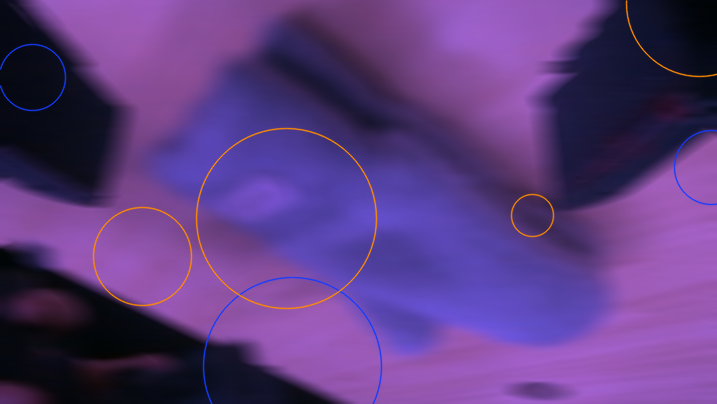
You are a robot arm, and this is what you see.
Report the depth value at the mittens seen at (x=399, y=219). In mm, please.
196
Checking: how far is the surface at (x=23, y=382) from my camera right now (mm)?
206
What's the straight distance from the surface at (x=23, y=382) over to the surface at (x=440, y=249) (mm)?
200
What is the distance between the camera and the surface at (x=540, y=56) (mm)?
171
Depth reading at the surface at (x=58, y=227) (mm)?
350
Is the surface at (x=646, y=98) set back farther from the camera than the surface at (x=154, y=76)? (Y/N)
N.
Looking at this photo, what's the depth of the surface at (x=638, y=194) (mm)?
213
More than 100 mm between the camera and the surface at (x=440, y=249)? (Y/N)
Y.
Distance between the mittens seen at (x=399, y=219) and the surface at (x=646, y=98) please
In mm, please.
140
